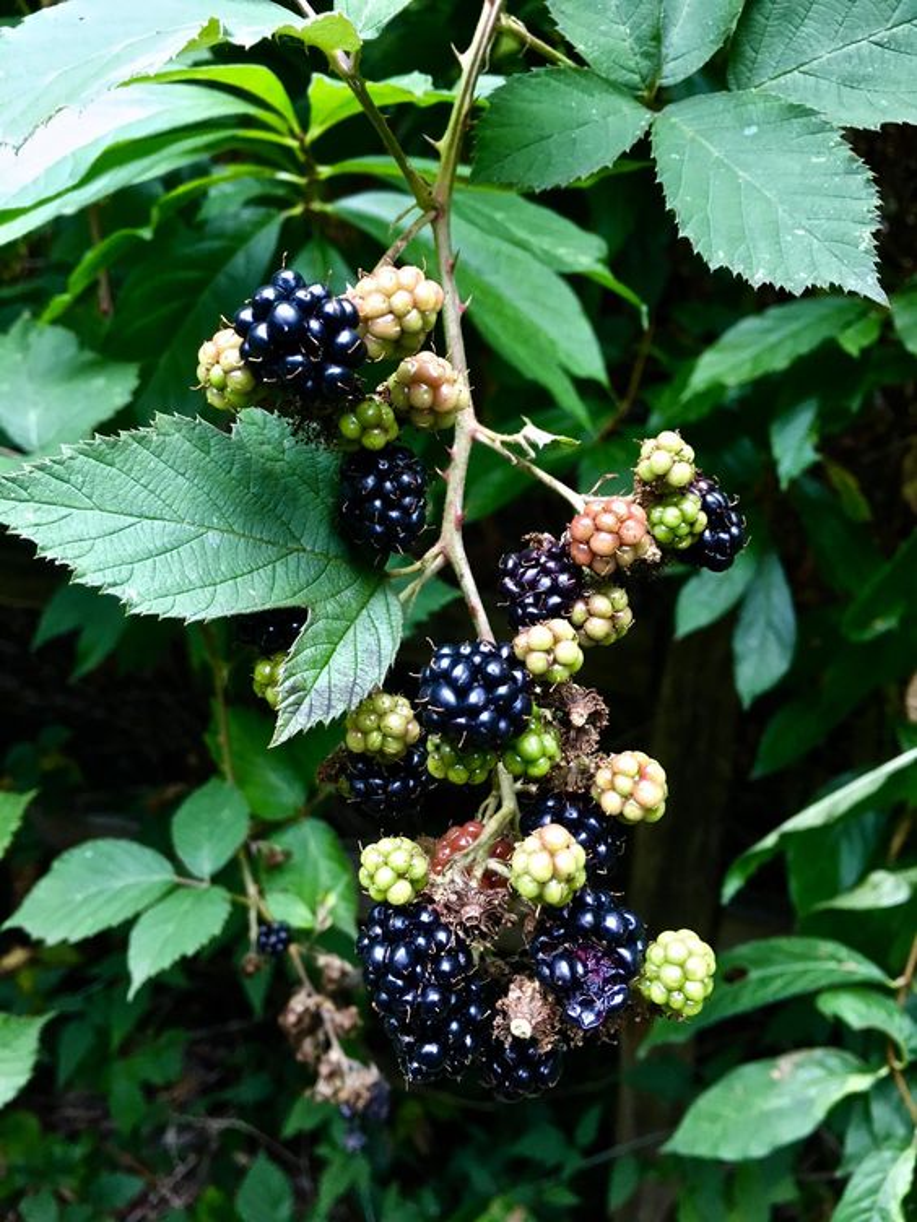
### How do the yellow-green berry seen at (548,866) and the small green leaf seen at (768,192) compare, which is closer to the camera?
yellow-green berry

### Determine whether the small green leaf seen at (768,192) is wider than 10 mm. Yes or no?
yes

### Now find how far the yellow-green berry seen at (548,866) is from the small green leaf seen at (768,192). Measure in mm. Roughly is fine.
111

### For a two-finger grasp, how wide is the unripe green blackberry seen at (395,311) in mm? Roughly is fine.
13

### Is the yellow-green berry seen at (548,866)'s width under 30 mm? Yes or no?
yes

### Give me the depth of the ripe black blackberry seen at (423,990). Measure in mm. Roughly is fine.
228

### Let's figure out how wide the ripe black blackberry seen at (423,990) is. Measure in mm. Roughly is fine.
15

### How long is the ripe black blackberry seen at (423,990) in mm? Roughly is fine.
26

